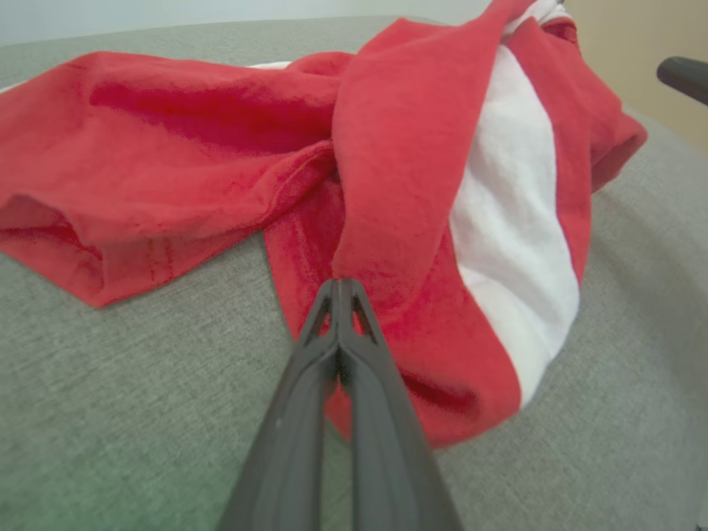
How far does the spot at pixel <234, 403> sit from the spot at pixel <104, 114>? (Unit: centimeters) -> About 13 cm apart.
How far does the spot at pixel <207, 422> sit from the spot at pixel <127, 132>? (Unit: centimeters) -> About 12 cm apart.
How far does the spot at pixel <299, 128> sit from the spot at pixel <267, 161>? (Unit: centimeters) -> About 2 cm apart.
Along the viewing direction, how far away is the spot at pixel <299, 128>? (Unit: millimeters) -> The spot at pixel <299, 128> sits about 154 mm away.
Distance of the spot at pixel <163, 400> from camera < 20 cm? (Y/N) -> Y.
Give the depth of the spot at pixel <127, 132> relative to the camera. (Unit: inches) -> The camera is 6 in from the spot at pixel <127, 132>.
